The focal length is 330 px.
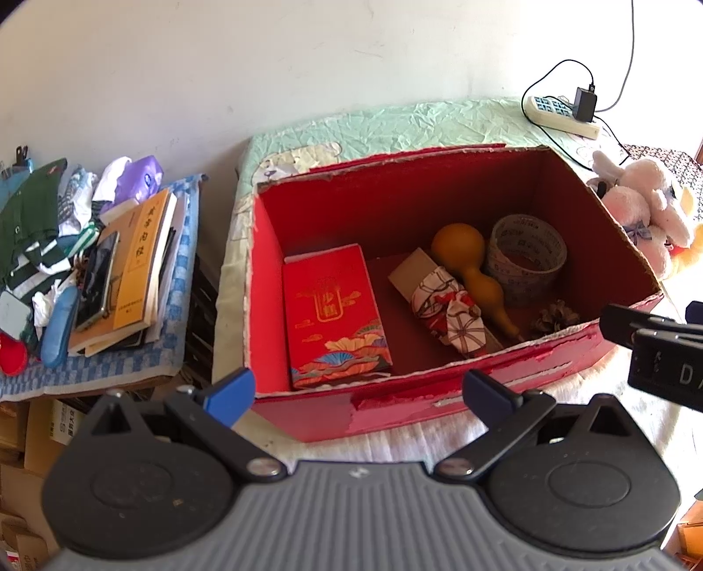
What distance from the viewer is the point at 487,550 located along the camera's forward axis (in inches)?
1.43

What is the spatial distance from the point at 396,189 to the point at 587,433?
24.0cm

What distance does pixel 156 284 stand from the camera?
0.343 m

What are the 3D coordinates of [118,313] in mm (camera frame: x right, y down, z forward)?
(-284, 25, 305)

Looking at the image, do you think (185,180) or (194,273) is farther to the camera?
(194,273)

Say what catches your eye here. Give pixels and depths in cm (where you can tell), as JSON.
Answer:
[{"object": "red box", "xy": [440, 398]}, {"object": "gold emblem", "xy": [336, 314], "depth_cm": 25.6}, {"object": "orange gourd", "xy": [472, 270], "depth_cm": 27.9}, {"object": "pine cone", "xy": [556, 317], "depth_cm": 23.9}]

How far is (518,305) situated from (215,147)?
1.906ft

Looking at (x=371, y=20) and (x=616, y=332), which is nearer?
(x=616, y=332)

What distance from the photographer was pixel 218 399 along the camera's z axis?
96 millimetres

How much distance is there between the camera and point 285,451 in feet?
0.774

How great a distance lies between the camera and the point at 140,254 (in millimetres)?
349

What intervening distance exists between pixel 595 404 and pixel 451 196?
0.790 ft

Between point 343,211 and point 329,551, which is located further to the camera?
point 343,211

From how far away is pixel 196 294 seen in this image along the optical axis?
0.564 metres

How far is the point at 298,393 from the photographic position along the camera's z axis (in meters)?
0.146

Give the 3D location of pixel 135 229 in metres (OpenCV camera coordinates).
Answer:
(-0.324, -0.091, 0.382)

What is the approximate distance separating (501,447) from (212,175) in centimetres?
68.2

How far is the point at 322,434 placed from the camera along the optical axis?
0.709ft
